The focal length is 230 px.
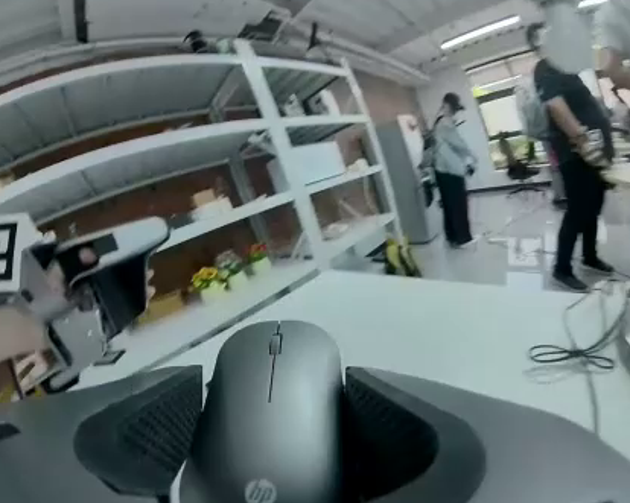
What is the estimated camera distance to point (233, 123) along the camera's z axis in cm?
101.8

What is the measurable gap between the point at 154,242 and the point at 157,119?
5.441 ft

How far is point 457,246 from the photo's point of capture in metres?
2.447

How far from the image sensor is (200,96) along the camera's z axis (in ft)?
4.093

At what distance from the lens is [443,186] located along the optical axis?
2244 millimetres

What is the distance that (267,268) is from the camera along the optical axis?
144.1 cm

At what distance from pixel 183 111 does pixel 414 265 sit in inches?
81.23

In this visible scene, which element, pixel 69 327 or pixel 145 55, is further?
pixel 145 55

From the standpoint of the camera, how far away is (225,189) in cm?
164.0

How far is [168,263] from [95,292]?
1.442 m

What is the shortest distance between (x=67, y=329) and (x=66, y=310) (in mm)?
17

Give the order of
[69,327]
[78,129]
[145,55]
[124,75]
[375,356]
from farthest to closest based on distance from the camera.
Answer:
1. [145,55]
2. [78,129]
3. [124,75]
4. [375,356]
5. [69,327]

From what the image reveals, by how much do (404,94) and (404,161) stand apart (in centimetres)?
261.4

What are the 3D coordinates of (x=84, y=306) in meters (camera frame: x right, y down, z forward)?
(-0.201, 0.050, 0.140)

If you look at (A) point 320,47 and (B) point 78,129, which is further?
(A) point 320,47

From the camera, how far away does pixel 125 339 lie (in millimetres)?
916

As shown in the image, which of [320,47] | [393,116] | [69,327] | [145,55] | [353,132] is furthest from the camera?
[393,116]

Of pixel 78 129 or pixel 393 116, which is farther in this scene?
pixel 393 116

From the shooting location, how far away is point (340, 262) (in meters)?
2.398

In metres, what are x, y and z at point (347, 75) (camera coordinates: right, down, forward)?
(0.321, -1.473, 1.680)

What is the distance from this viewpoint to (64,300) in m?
0.119

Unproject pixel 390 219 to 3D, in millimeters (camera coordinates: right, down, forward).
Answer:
(644, -269, 1950)

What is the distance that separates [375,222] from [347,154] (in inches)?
47.67
